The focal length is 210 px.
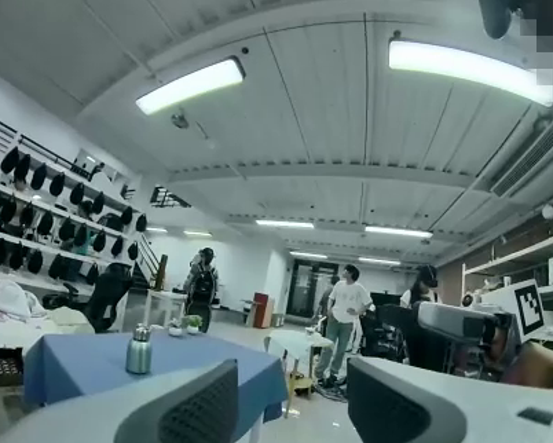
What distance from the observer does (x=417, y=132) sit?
1850mm

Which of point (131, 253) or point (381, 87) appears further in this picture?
point (131, 253)

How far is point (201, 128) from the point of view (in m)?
2.225

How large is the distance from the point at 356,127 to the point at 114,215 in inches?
123.27

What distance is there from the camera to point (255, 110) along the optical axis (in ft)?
7.105

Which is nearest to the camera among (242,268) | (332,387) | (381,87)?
(381,87)

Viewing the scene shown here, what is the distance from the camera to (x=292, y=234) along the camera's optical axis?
534.0 centimetres

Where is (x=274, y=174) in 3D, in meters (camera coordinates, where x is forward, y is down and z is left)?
(2.971, -0.676, 0.031)

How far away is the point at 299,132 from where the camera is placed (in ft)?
7.704

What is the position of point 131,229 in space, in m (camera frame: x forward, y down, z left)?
(2.681, 0.041, 2.068)

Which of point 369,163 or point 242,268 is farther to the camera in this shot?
point 242,268

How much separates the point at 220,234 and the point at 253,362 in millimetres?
5279

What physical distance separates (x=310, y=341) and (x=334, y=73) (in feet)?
7.634

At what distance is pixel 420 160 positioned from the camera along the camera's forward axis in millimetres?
2179

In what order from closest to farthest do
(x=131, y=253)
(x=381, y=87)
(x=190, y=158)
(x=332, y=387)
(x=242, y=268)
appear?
(x=381, y=87) < (x=332, y=387) < (x=131, y=253) < (x=190, y=158) < (x=242, y=268)

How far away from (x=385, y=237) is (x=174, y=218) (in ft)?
19.217

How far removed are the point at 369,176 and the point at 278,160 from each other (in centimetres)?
123.9

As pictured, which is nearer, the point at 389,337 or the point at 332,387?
the point at 332,387

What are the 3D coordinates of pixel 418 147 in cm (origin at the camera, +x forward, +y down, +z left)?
(201.8, -88.2, -155.4)

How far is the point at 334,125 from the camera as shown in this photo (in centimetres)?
212.8

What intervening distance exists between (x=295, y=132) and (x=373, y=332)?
3.054 metres

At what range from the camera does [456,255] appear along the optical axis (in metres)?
3.841

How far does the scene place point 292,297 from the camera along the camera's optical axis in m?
5.168
